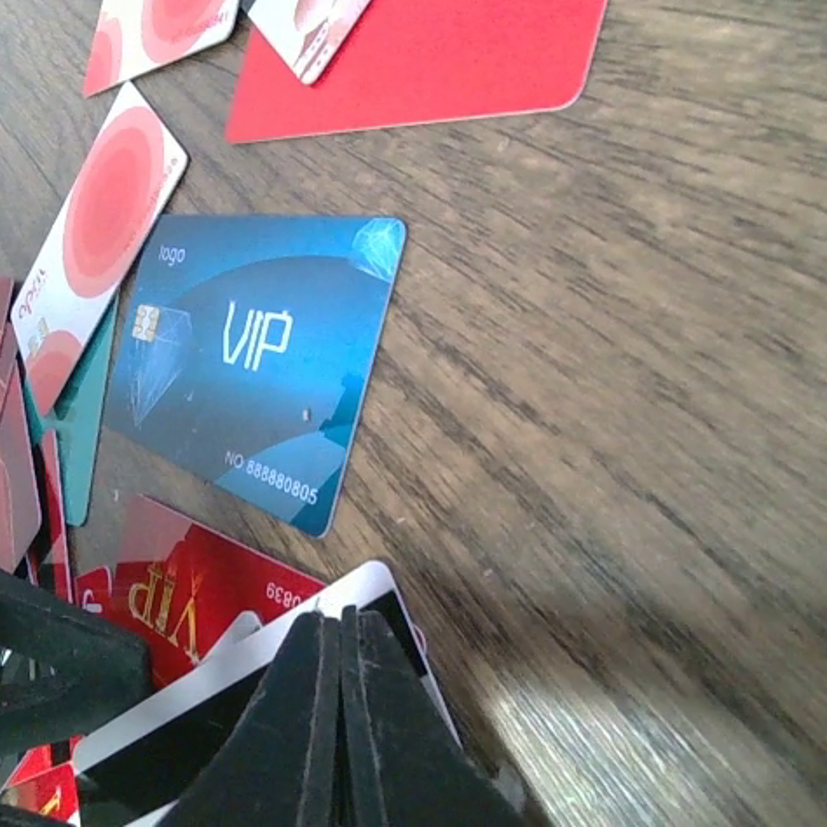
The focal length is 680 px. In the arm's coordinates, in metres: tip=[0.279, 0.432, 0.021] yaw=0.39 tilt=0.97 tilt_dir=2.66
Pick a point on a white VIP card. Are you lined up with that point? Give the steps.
White VIP card: at (306, 25)
Going straight down, the gripper lands at: (377, 649)
Offset right in the picture ~ -0.013 m
Offset up in the picture ~ 0.117 m
Picture right, in the arm's axes = (cos(yaw), sin(yaw)) = (cos(0.39), sin(0.39)) = (0.925, 0.380)
Picture up, in the arm's axes = (-sin(yaw), cos(yaw)) = (-0.380, 0.925)
Move = offset right * picture right + offset up * picture up = -0.013 * (0.925, 0.380) + 0.117 * (-0.380, 0.925) = (-0.056, 0.103) m
Target = tip + move = (0.279, 0.432) + (-0.056, 0.103) = (0.223, 0.535) m
Distance to move = sqrt((-0.056)**2 + 0.103**2) = 0.117 m
Lined up (within 0.02 m)? 0.117 >= 0.02, so no
